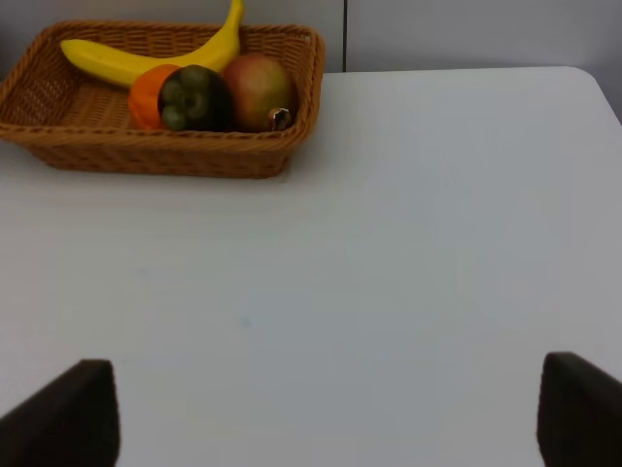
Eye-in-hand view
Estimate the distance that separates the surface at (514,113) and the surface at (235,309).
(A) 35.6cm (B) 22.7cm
(A)
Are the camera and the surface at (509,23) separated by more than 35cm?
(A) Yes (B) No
(A)
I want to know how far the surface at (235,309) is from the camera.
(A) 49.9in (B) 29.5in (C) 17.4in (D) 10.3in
(C)
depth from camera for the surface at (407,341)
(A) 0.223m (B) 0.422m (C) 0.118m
(B)
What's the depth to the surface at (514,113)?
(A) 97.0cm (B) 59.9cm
(B)
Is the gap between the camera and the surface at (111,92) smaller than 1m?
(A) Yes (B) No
(A)
